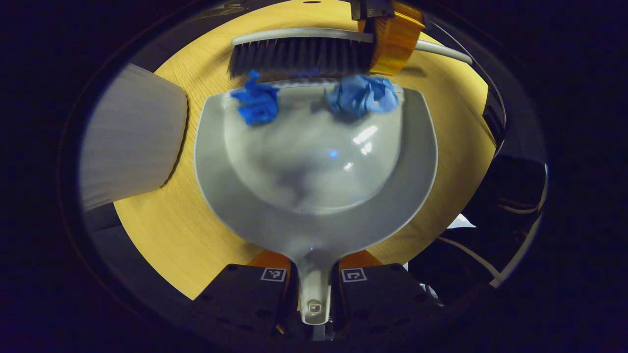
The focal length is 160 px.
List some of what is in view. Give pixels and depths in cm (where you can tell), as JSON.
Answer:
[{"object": "bin", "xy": [132, 137]}, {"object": "dustpan", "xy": [314, 196], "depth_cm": 14.1}, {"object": "tabletop", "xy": [157, 236]}]

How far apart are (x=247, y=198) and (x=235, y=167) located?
37mm

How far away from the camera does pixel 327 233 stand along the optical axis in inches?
4.57

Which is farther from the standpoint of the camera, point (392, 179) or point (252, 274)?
point (392, 179)

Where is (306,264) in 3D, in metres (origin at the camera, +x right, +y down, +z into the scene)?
(-0.005, 0.067, 0.094)

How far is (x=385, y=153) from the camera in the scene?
0.138m

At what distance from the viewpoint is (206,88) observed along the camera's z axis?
0.452 ft

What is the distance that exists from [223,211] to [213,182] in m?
0.030

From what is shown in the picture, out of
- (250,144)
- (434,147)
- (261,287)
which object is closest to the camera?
(261,287)

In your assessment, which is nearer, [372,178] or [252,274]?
[252,274]

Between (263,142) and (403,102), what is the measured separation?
0.149 meters

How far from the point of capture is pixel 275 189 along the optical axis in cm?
14.1

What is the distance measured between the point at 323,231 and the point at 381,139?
0.109 meters

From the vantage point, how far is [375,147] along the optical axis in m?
0.138

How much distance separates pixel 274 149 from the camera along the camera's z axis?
140 mm

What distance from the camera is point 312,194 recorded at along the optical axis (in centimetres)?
14.1

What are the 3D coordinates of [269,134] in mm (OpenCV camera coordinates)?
(-41, -48, 137)

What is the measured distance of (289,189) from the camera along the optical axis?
0.464ft
